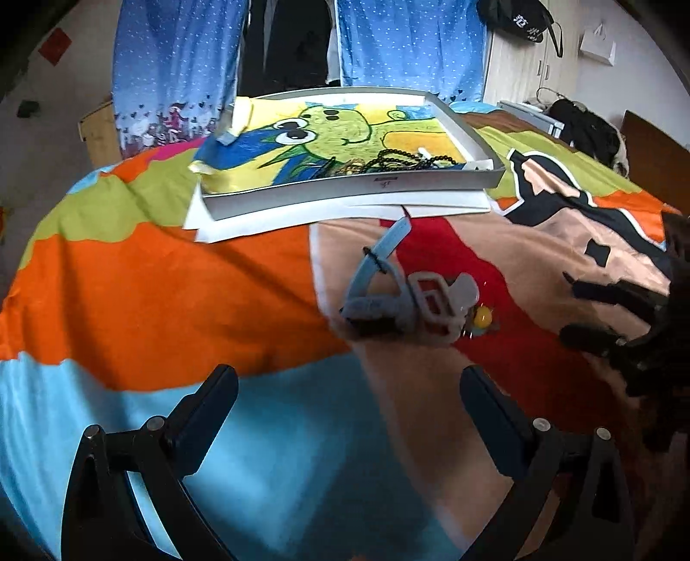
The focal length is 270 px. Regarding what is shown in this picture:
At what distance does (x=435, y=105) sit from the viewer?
35.8 cm

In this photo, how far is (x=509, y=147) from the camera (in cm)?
38.2

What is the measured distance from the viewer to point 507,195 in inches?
12.90

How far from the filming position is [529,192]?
0.33m

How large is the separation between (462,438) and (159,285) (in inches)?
10.08

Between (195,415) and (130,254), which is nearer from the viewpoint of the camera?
(195,415)

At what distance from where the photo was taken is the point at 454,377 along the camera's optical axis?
6.13 inches

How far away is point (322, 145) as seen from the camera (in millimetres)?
308

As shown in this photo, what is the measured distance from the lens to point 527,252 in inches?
10.42

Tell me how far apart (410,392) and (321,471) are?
7.0cm

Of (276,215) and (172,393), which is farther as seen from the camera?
(276,215)

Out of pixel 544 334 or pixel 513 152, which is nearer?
pixel 544 334

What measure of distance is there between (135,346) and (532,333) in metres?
0.34

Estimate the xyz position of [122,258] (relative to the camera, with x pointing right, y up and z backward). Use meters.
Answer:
(-0.247, 0.035, -0.212)

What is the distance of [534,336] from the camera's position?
0.646ft

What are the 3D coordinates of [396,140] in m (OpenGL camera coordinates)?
(0.069, 0.210, -0.322)

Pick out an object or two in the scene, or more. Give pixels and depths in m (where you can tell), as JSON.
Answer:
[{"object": "patchwork cartoon bedspread", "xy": [142, 280], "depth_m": 0.193}, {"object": "black beaded necklace", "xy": [401, 159]}, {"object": "long strap", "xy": [380, 276], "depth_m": 0.232}, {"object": "green cartoon drawing", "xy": [346, 138], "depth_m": 0.318}, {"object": "small yellow bead ornament", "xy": [482, 317], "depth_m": 0.197}]

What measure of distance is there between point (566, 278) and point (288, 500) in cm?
33.6
